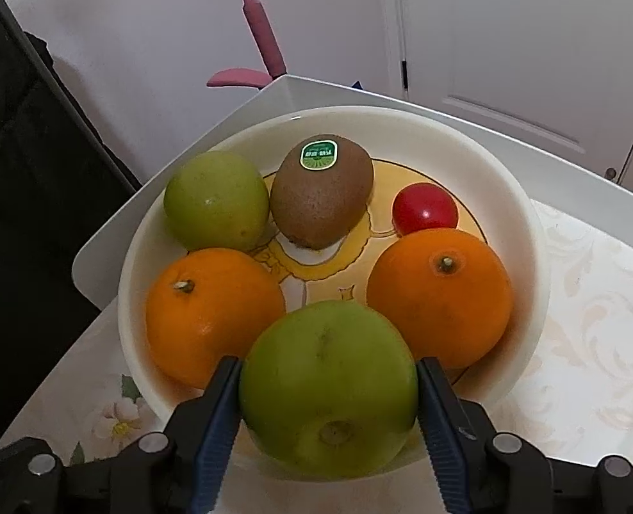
Camera distance of the bowl near column 512, row 216 in millimetres? A rough figure will do. Say it as you would aloud. one hundred sixty-four millimetres
Give me the range from the camera to the spot at pixel column 519, row 162. In millimetres, please. A rough figure will do. Say it as you would aloud. one hundred eighty-three millimetres
please estimate depth for the spot at pixel column 496, row 44
In millimetres, please. A rough figure will do. Say it as you would aloud. eight hundred seventy-four millimetres
the depth at the spot at pixel column 412, row 388 in millimetres? A rough figure will do. Say it as you would aloud. ninety-eight millimetres
If you measured from the camera, how much farther would the spot at pixel column 577, row 358 be than the spot at pixel column 348, row 471 in millimetres? A rough figure will do. Say it as you would aloud. forty-eight millimetres
Is the spot at pixel column 153, row 157 more in the foreground than the spot at pixel column 352, row 262? Answer yes or no. no
